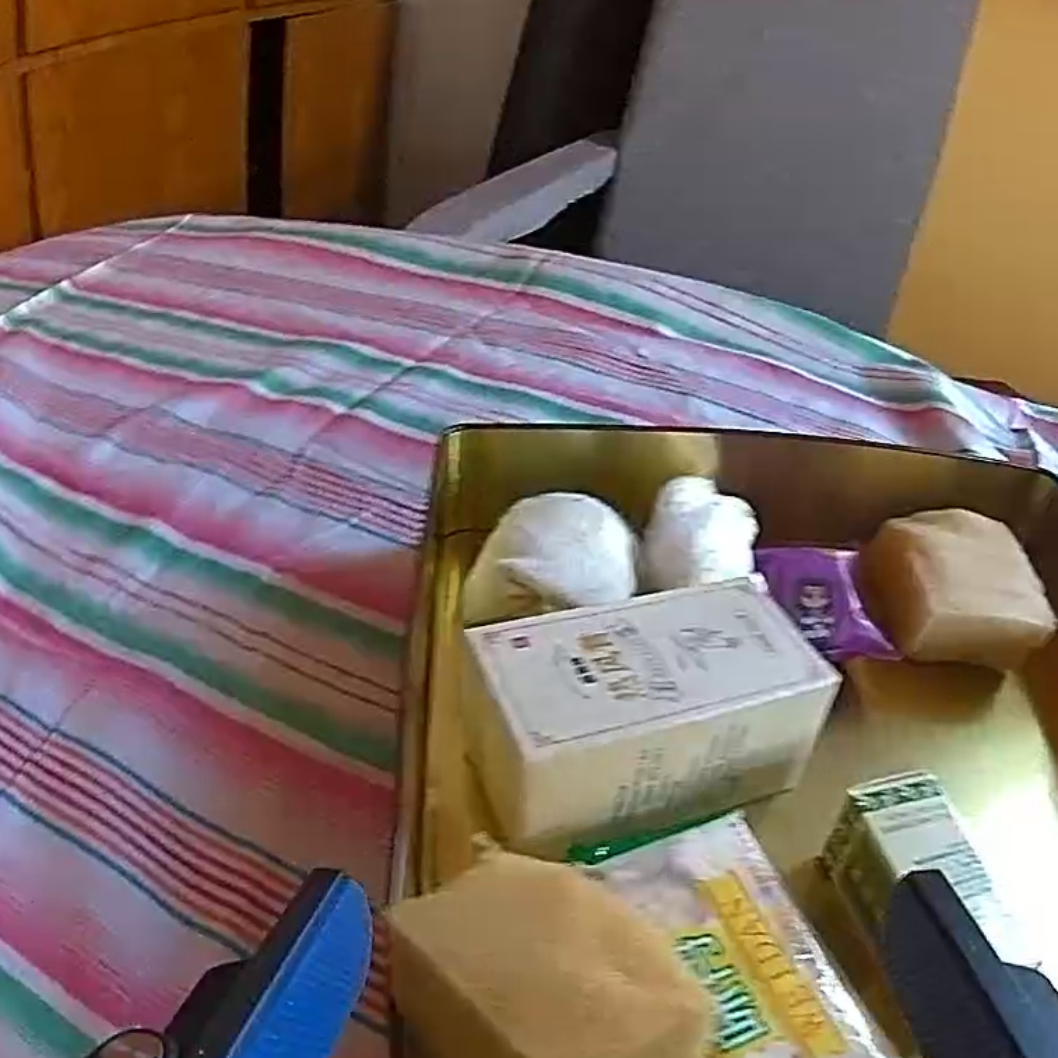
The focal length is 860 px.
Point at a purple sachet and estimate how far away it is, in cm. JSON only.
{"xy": [819, 600], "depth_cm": 30.5}
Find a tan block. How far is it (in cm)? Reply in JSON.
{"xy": [959, 586], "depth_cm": 30.9}
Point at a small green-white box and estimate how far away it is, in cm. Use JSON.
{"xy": [910, 844], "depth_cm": 21.9}
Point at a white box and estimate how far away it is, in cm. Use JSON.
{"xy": [645, 705], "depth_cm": 22.2}
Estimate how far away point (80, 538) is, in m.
0.315
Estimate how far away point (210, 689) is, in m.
0.272
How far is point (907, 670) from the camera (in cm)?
32.4
